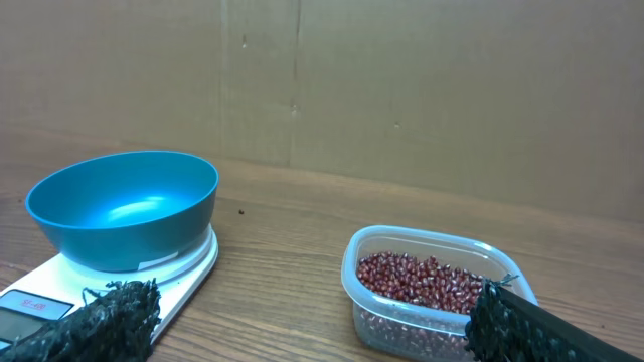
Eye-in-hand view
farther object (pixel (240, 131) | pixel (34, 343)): Pixel (240, 131).
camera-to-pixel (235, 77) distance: 60.5 cm.
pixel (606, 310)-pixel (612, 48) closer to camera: Pixel (606, 310).
